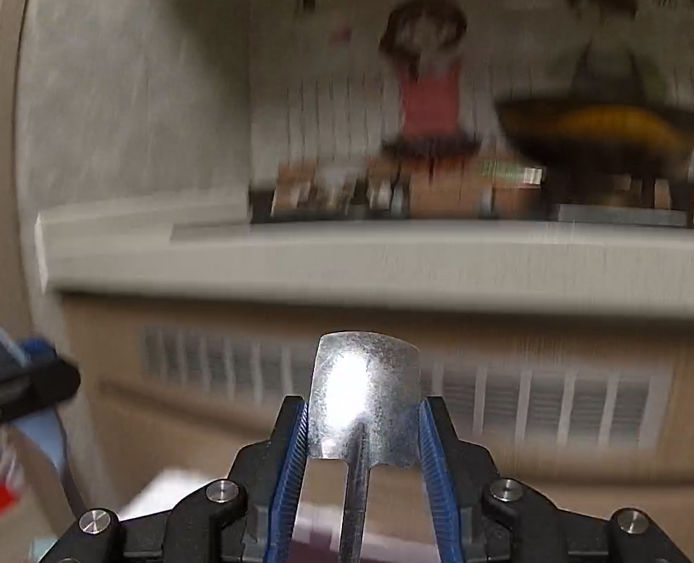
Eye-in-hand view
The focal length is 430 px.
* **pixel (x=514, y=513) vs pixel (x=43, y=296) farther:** pixel (x=43, y=296)
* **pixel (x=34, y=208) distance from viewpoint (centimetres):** 53.1
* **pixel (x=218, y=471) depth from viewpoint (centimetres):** 48.4
